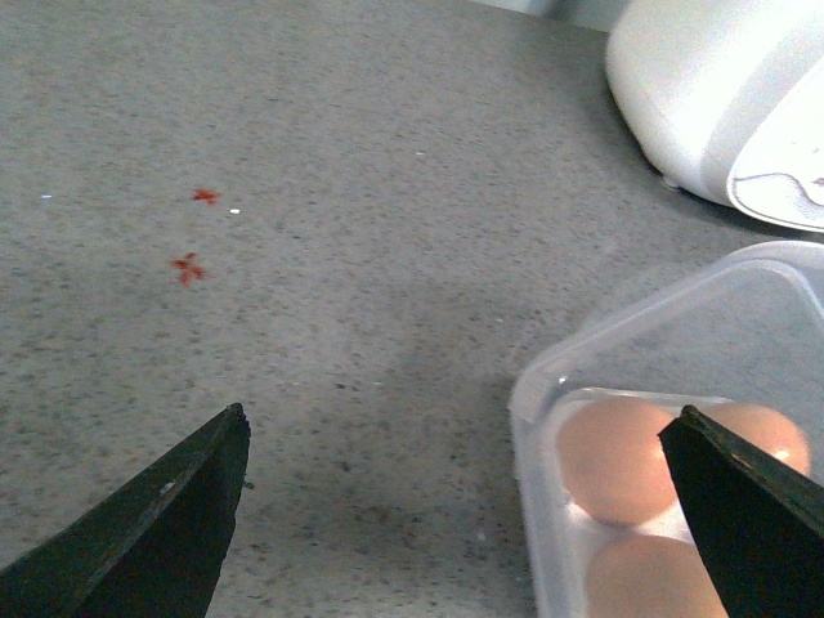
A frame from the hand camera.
If a printed copy of the photo were rotated by 180 degrees once, where would the egg @ <610, 453> be, left or right?
left
Suppose the egg @ <610, 453> and a cup placed at the exact middle of the image trade positions. Which way does the egg @ <610, 453> travel, left or right?
left
